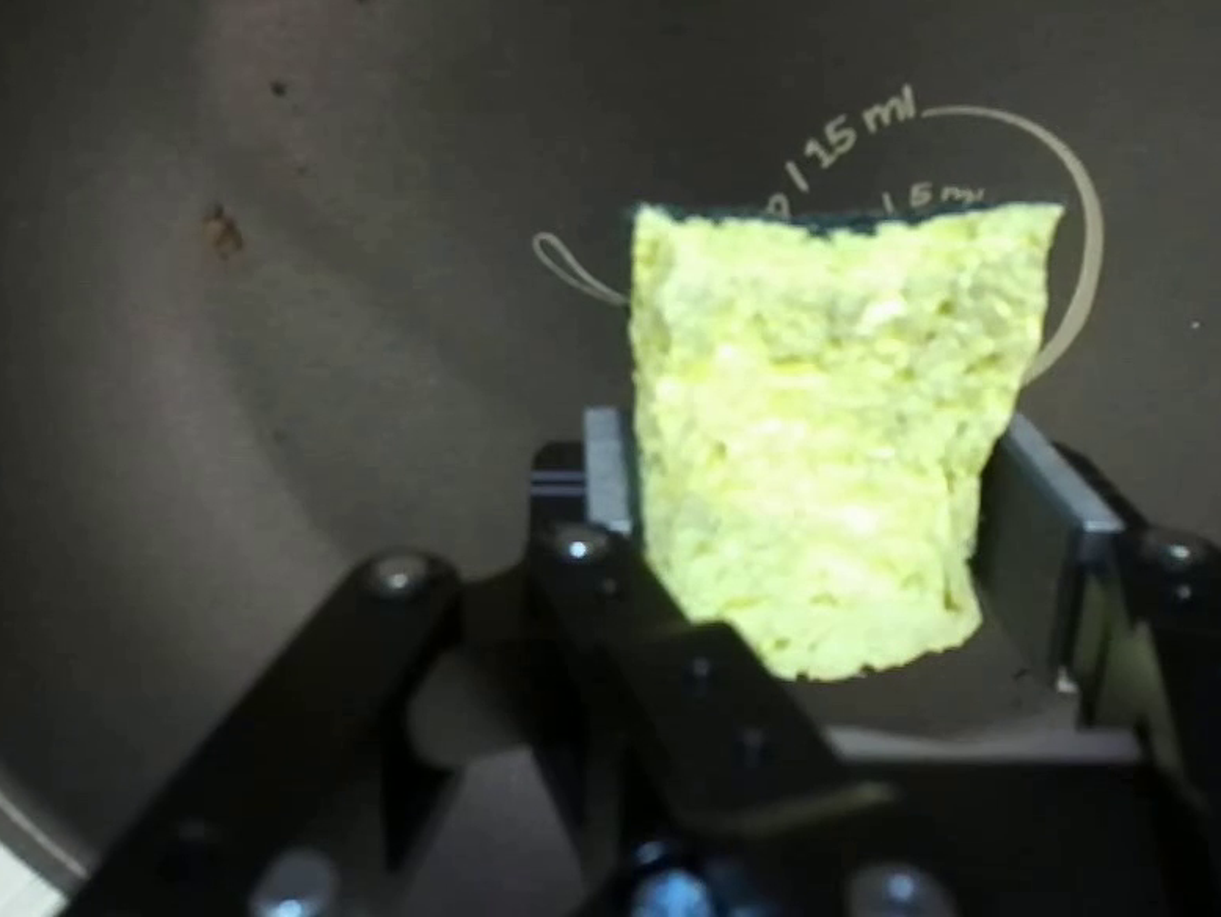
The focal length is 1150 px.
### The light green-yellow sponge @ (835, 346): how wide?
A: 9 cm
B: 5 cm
B

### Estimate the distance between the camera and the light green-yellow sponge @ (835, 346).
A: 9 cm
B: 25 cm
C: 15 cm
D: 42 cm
C

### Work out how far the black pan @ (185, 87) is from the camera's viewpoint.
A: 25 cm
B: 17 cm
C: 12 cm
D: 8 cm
B

